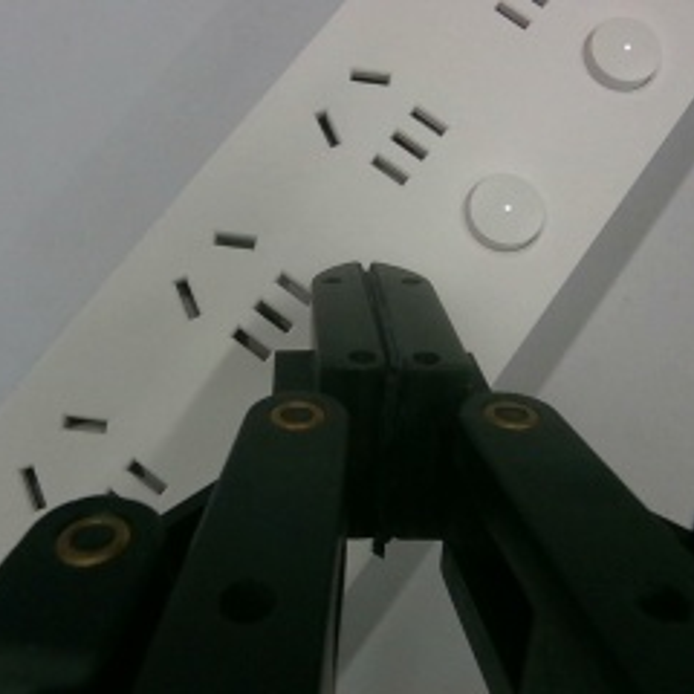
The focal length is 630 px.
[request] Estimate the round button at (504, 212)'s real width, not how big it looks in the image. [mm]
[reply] 15
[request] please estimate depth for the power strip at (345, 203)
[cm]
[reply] 11.9
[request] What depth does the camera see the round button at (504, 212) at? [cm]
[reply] 11.8
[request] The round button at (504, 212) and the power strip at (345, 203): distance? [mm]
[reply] 30
